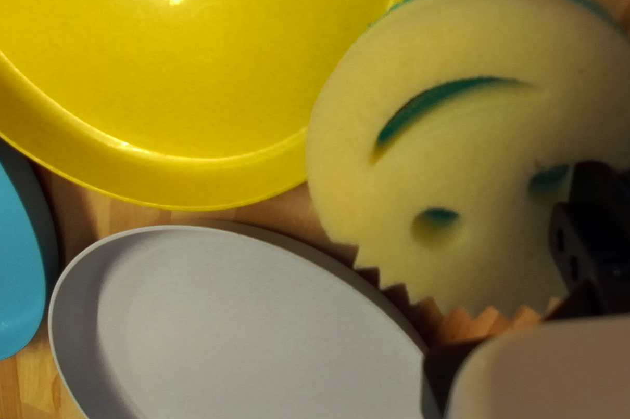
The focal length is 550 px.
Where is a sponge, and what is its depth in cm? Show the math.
Pixel: (490, 89)
Edge pixels: (343, 55), (567, 192)
Span in the image = sqrt((567 - 343)**2 + (192 - 55)**2) = 263 px
True span ~ 7.2 cm
Distance = focal length * true span / span in the image = 550 * 7.2 / 263 = 15.1 cm
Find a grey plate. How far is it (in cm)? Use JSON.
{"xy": [240, 356], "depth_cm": 33.1}
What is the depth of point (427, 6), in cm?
13.0
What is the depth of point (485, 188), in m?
0.151
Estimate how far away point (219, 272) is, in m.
0.301
